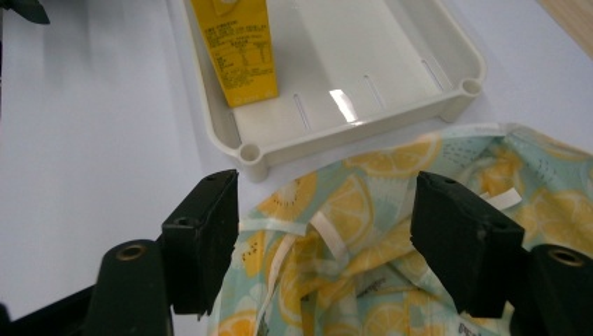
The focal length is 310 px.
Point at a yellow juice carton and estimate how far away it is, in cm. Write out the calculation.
Location: (234, 24)
Edge pixels: (209, 54), (270, 45)
Size in pixels = √((270 - 209)² + (54 - 45)²) = 62 px
True size ≈ 4.0 cm
Depth = focal length × true size / size in pixels = 310 × 4.0 / 62 = 20.0 cm
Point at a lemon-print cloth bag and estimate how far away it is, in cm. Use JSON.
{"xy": [330, 276], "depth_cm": 15.9}
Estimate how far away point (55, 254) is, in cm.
20.8
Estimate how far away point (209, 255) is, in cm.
7.3
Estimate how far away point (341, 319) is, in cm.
15.6
